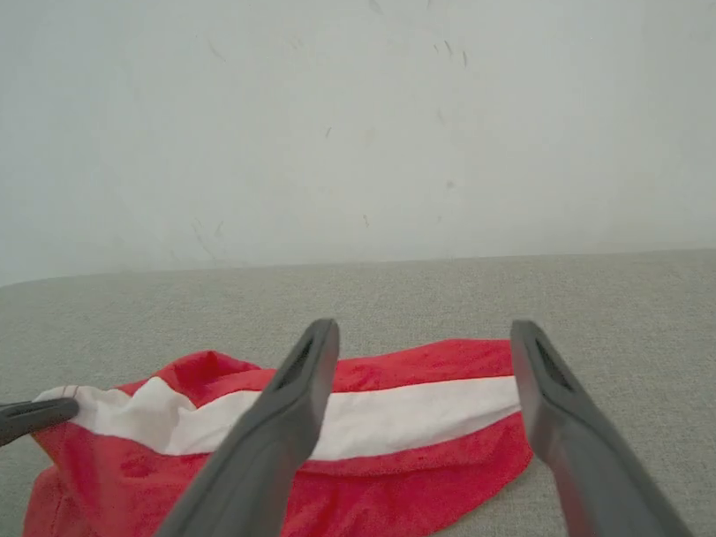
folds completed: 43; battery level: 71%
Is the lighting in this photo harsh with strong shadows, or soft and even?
Soft and even
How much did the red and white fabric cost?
Can't tell from the photo
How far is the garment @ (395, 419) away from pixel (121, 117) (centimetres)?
59.5
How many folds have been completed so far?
So far, 43 folds have been completed.
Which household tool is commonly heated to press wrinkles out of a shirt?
An iron
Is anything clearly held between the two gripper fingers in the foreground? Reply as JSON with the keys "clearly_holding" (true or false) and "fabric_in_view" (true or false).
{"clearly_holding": false, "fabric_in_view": true}
